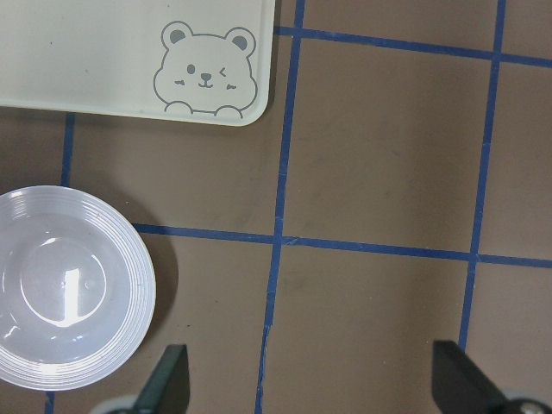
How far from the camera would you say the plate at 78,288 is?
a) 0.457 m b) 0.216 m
a
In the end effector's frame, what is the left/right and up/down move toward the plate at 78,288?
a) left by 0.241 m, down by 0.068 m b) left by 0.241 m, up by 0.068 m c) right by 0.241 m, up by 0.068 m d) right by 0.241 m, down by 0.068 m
a
